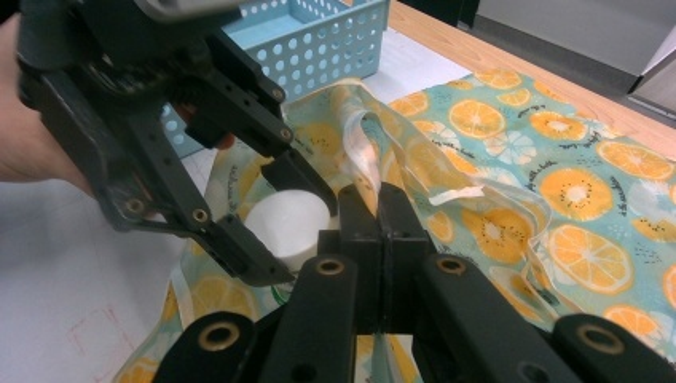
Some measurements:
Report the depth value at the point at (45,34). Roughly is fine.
0.11 meters
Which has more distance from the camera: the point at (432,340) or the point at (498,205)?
The point at (498,205)
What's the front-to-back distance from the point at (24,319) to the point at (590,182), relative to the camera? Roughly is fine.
0.04 meters
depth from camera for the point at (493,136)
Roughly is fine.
0.31 meters
